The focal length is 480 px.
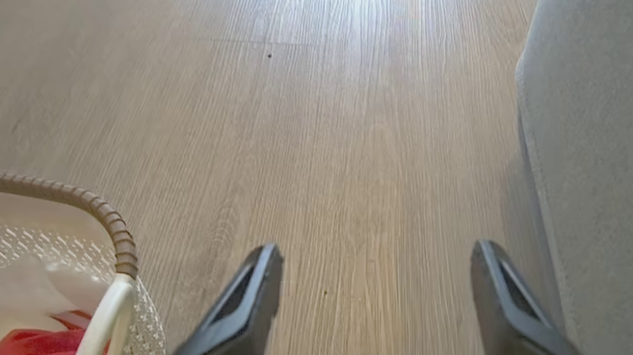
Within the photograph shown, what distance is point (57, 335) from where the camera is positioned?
0.338m

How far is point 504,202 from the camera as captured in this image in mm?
465

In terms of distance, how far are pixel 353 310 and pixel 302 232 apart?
92 mm

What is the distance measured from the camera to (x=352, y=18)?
25.96 inches

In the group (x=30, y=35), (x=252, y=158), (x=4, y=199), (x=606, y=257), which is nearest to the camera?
(x=606, y=257)

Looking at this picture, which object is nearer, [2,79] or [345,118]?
[345,118]

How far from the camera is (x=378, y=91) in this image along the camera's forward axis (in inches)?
22.48

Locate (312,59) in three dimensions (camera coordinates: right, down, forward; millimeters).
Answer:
(-4, -150, 612)

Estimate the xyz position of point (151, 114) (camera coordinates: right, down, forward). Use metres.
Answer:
(-0.186, -0.071, 0.568)

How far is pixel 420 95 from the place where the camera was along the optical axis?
0.563m

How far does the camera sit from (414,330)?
0.397 metres

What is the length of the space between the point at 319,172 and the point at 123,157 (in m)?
0.209

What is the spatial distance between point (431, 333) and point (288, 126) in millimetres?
273

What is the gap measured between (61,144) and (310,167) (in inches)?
10.76

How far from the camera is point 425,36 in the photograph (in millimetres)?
629

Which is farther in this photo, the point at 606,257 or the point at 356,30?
the point at 356,30

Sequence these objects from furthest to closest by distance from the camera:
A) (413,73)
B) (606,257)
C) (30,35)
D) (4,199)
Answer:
1. (30,35)
2. (413,73)
3. (4,199)
4. (606,257)

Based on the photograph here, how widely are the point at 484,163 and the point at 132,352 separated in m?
0.370

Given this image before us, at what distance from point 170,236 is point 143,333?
0.156 metres

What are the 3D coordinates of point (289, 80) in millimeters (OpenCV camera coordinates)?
(-32, -118, 591)

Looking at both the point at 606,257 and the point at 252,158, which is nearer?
the point at 606,257

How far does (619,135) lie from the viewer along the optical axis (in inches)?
8.90

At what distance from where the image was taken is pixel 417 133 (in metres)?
0.527
